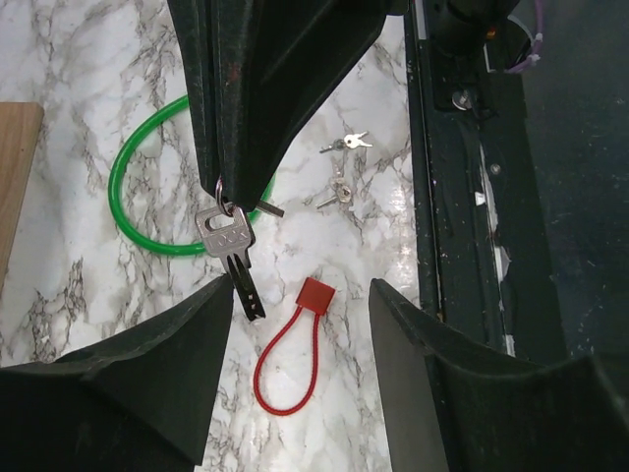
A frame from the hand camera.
how far left or right do the fingers have to go to be in line with the key at (228, 243)
2.2 centimeters to the left
